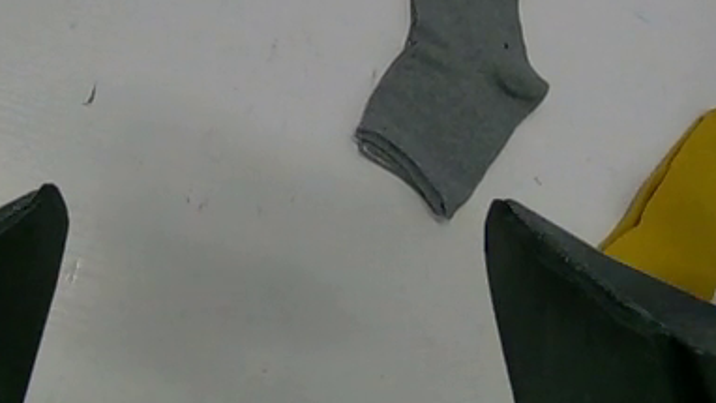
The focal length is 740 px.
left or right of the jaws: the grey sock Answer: The lateral correction needed for the grey sock is to the right.
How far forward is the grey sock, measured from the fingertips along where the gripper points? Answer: In the gripper's forward direction, the gap from the tips to the grey sock measures 0.229 m.
